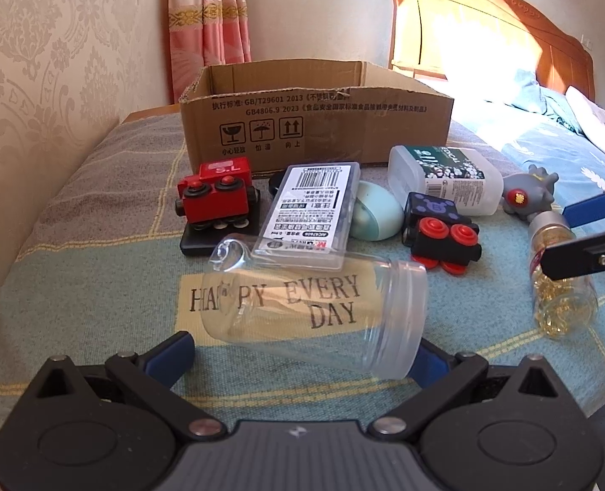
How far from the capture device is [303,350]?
125mm

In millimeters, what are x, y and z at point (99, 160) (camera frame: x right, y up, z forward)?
(-239, 103, 305)

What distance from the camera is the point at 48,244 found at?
0.20 meters

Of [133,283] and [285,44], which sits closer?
[133,283]

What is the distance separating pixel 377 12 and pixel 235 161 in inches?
59.15

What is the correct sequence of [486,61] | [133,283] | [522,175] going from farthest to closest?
[486,61] → [522,175] → [133,283]

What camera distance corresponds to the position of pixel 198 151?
0.790 ft

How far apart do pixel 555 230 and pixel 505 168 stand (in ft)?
0.64

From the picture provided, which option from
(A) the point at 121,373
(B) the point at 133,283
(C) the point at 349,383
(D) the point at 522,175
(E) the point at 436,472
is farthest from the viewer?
(D) the point at 522,175

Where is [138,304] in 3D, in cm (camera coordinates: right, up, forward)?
(-9.7, -3.4, 16.5)

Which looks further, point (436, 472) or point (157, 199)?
point (157, 199)

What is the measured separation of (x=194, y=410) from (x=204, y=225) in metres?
0.15

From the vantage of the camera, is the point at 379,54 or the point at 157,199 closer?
the point at 157,199

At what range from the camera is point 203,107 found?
218 millimetres

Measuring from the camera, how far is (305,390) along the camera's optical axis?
0.13 metres

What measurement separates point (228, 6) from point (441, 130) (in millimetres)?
919

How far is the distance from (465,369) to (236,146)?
0.754 ft

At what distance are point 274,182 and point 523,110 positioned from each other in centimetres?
153.3

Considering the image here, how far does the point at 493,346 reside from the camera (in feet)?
0.48

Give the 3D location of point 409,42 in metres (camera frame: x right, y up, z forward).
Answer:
(0.484, 0.926, 1.148)

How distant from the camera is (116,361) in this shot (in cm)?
7.9

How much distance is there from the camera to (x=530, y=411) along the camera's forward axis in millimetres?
51

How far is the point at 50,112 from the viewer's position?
24.6 centimetres
